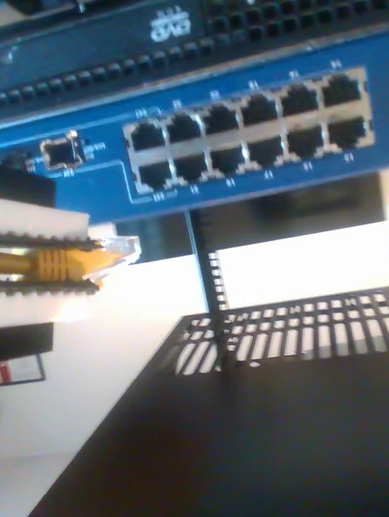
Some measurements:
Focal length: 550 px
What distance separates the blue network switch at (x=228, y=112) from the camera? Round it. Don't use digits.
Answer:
Twenty centimetres
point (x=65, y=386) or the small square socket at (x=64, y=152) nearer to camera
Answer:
The small square socket at (x=64, y=152)
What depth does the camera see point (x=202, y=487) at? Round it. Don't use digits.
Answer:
Thirty centimetres
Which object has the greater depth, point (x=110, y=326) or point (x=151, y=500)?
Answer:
Point (x=110, y=326)
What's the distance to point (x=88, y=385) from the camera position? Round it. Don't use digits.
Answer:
Four hundred eighty centimetres
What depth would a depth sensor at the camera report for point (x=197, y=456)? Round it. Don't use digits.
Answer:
Thirty-three centimetres
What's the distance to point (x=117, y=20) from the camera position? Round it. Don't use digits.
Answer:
Nineteen centimetres
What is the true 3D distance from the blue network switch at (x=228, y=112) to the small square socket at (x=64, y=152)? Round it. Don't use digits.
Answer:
Six centimetres
